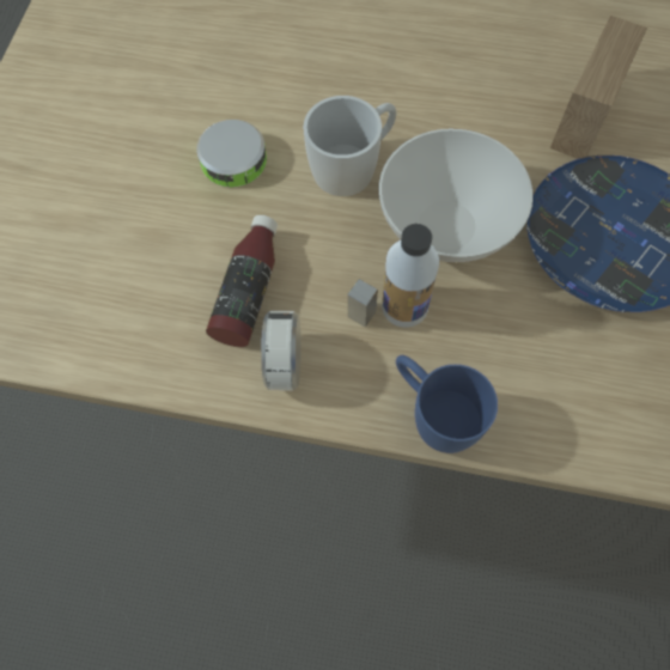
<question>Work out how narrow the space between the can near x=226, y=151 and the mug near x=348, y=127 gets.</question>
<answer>about 6 cm</answer>
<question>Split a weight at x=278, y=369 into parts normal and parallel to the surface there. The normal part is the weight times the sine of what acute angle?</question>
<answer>about 41 deg</answer>
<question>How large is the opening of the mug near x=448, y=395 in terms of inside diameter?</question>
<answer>about 8 cm</answer>
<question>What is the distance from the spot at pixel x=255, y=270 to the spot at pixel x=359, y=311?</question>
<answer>about 13 cm</answer>
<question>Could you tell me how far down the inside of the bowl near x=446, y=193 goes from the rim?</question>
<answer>about 7 cm</answer>
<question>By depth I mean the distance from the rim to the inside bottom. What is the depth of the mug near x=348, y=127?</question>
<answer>about 8 cm</answer>
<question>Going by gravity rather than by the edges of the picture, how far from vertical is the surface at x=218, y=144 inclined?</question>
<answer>about 90 deg</answer>
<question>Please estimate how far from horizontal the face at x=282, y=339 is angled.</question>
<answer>about 5 deg</answer>
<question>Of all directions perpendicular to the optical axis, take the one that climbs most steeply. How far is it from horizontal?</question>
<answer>about 23 deg</answer>
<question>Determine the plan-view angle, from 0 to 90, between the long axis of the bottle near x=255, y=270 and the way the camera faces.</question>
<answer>about 16 deg</answer>
